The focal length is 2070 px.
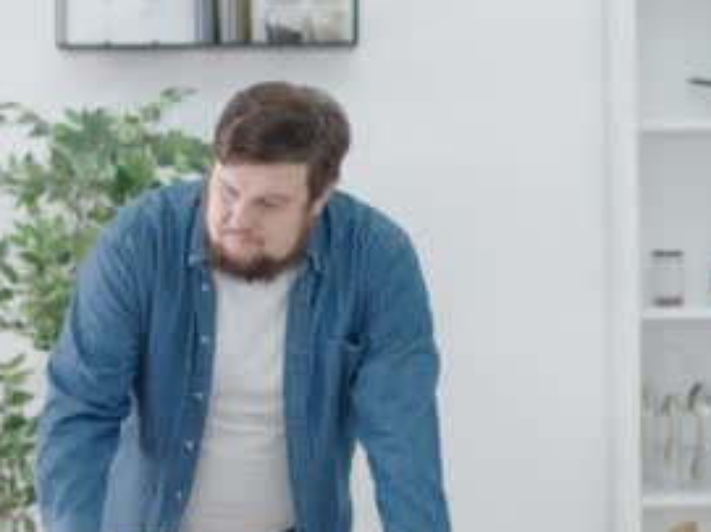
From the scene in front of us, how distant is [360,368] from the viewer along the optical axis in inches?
122

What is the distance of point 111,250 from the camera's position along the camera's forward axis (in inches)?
121

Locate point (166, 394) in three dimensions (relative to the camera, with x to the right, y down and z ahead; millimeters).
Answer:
(-281, 191, 3064)

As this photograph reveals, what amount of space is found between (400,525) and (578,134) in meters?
1.74

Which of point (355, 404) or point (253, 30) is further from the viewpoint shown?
point (253, 30)

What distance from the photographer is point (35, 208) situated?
413 cm

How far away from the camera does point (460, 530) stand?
14.9 ft

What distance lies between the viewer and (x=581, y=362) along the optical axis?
4.57 metres

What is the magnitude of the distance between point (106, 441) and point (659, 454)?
176 centimetres

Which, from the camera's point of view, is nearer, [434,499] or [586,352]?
[434,499]

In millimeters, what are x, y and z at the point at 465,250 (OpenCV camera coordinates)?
(241, -34, 4557)

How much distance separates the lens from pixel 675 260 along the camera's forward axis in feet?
14.7

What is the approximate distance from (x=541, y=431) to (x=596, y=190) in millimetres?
543

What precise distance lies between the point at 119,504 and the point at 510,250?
1582mm

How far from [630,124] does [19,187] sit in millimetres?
1278

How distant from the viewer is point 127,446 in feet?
10.5

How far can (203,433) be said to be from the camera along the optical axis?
3.10 metres

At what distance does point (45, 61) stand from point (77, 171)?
52 cm

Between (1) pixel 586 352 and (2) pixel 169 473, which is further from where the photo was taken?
(1) pixel 586 352

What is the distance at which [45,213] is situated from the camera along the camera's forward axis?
14.5 ft

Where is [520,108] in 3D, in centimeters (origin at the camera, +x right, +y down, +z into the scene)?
(36, -34, 456)
